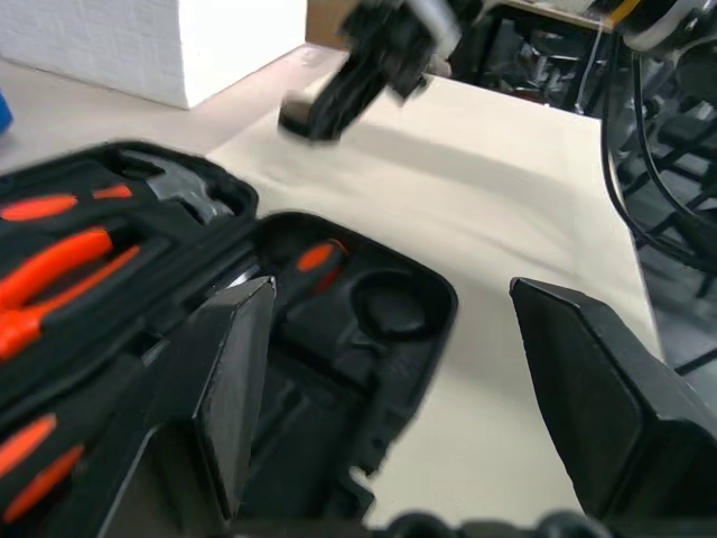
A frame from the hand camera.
Q: Which is closer: pixel (399,359), pixel (185,342)?
1. pixel (399,359)
2. pixel (185,342)
A: 2
Q: Is pixel (202,290) nearer to the camera than pixel (522,243), or the other way round?
1. pixel (522,243)
2. pixel (202,290)
A: 2
Q: Calculate the distance from pixel (185,342) to pixel (202,290).
1. 0.062 meters
2. 0.037 meters
3. 0.104 meters
4. 0.176 meters
A: 4
Q: In terms of depth, which comes first from the camera: pixel (99,243) or pixel (18,441)?
1. pixel (18,441)
2. pixel (99,243)
A: 1
